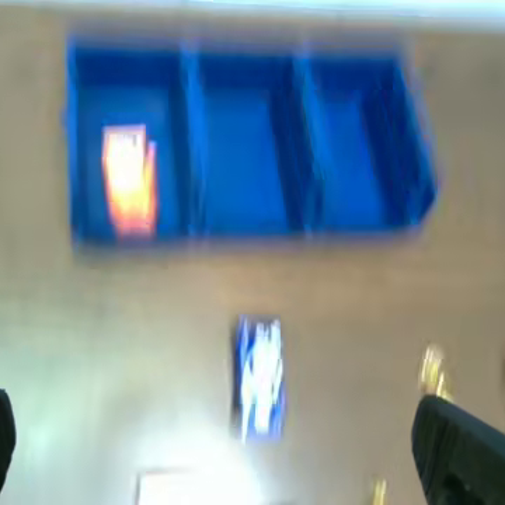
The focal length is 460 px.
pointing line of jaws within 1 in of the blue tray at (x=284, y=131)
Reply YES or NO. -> NO
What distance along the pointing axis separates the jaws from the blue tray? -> 14.2 in
